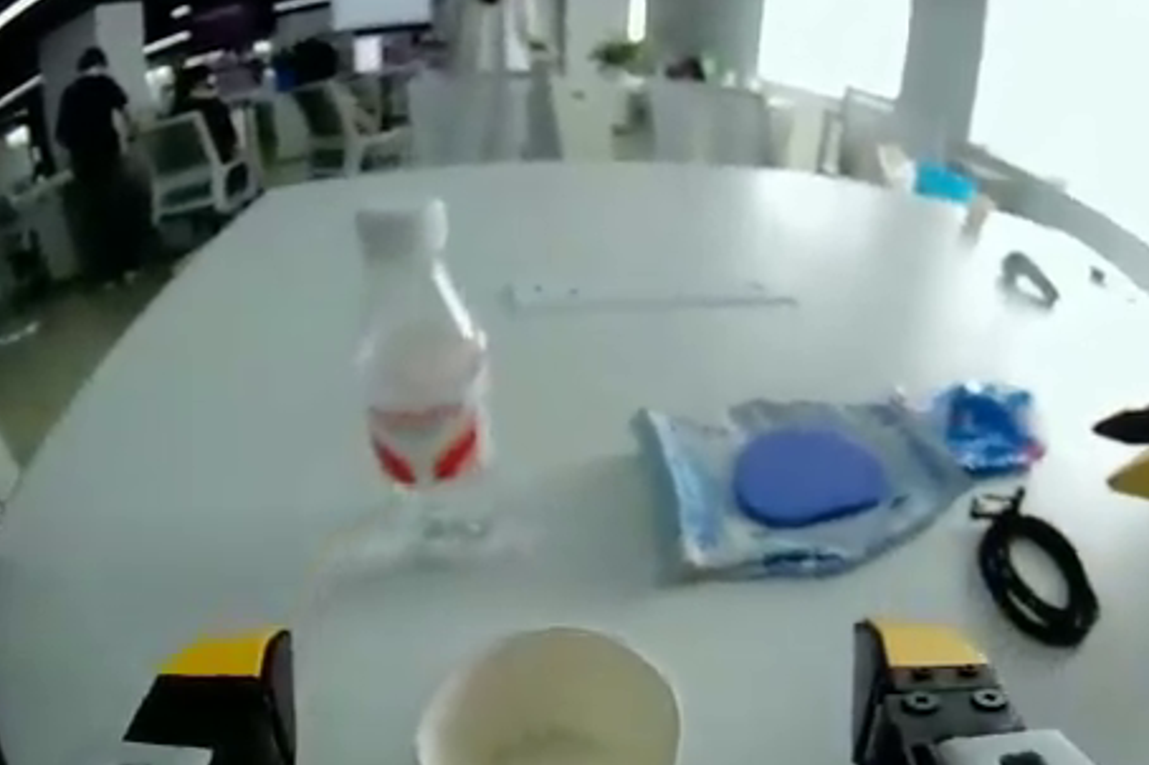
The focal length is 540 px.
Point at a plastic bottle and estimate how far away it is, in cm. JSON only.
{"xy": [423, 350], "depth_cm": 19.3}
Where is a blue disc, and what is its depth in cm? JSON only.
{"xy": [795, 477], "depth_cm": 29.9}
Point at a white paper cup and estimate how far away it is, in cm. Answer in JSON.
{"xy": [547, 743], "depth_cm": 17.9}
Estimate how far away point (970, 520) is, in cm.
27.8
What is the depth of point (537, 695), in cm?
16.3
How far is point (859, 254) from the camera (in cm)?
64.5
